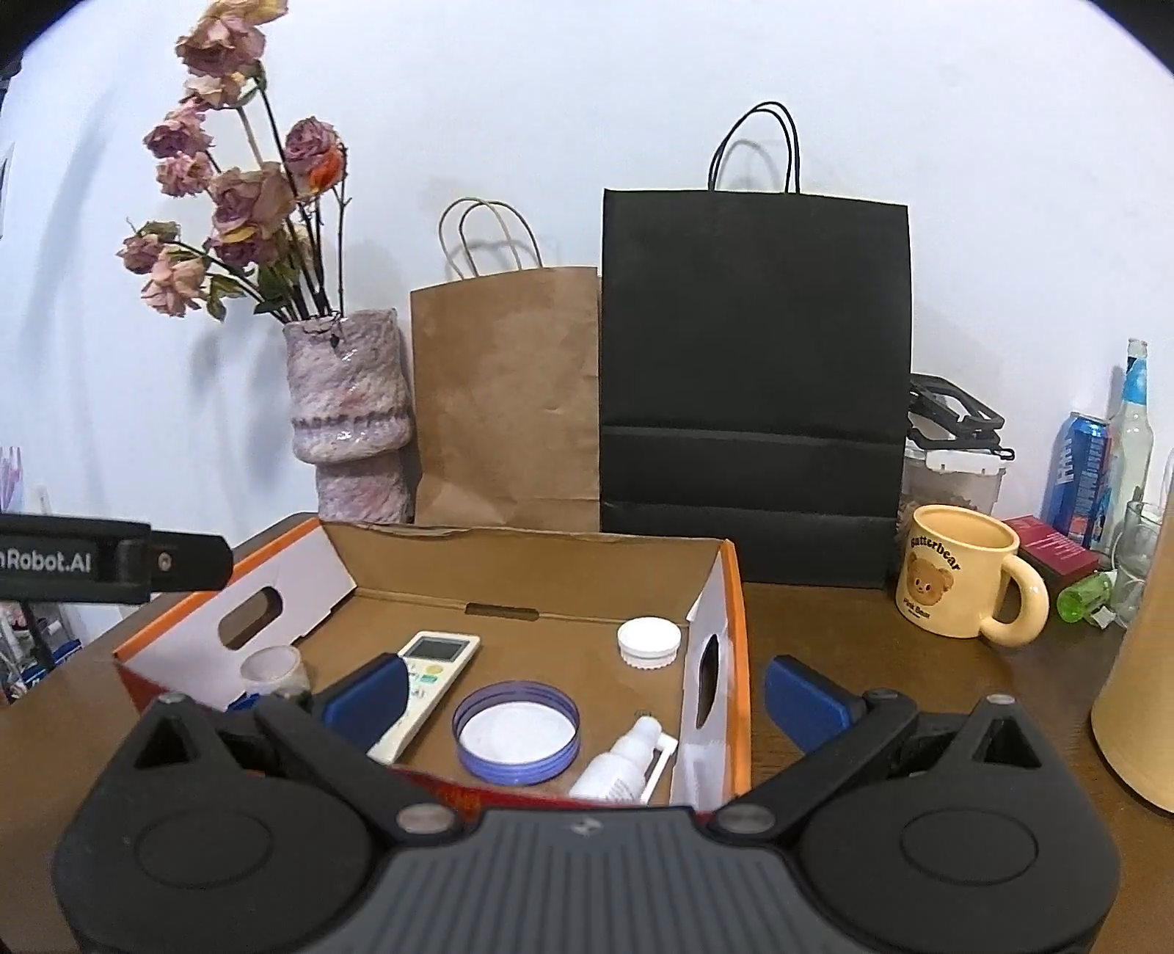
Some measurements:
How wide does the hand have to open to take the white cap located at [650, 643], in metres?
For the white cap located at [650, 643], the width is 0.041 m.
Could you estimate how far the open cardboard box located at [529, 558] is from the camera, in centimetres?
The open cardboard box located at [529, 558] is at a depth of 39.3 cm.
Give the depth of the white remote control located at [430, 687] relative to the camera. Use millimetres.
In camera coordinates, the white remote control located at [430, 687] has a depth of 294 mm.
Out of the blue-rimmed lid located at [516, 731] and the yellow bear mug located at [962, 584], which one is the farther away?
Between the blue-rimmed lid located at [516, 731] and the yellow bear mug located at [962, 584], the one lying at greater depth is the yellow bear mug.
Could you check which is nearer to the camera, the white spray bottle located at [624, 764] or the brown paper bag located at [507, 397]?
Looking at the white spray bottle located at [624, 764] and the brown paper bag located at [507, 397], the camera sits closer to the white spray bottle.
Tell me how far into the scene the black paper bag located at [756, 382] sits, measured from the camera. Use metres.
In this image, the depth of the black paper bag located at [756, 382] is roughly 0.403 m.
